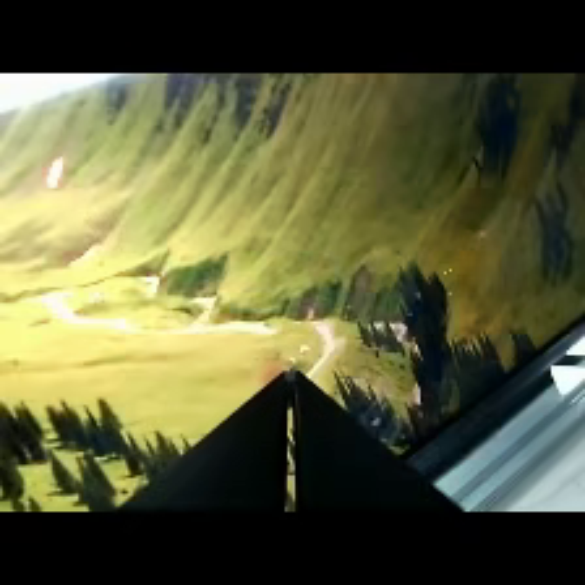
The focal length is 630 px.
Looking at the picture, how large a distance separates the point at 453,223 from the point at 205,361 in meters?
0.222

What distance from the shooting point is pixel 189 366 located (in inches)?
15.04

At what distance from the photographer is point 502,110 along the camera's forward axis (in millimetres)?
505

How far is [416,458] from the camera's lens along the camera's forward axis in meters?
0.453

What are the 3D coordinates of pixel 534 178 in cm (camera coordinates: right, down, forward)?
(21.6, -10.2, 52.0)

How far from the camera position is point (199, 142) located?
15.18 inches

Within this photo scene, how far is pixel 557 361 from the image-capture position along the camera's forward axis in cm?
52.4

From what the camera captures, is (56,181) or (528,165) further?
(528,165)

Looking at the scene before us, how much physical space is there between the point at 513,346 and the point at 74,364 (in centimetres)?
34.4

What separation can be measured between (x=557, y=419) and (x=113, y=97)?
0.398 metres

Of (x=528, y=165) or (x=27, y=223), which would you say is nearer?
(x=27, y=223)

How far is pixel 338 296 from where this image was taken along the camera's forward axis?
0.429 m

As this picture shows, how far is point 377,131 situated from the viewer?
0.445 m

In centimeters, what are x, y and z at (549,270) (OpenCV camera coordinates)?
(23.4, -2.7, 53.2)

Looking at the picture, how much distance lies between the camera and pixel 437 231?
47.0 centimetres

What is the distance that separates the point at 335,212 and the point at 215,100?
0.354 feet

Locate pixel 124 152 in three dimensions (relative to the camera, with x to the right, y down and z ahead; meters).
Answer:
(-0.087, -0.087, 0.365)

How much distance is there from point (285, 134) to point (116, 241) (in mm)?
134

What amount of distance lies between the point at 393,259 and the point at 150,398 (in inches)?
7.76

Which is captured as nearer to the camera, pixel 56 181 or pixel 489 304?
pixel 56 181

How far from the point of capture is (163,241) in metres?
0.373
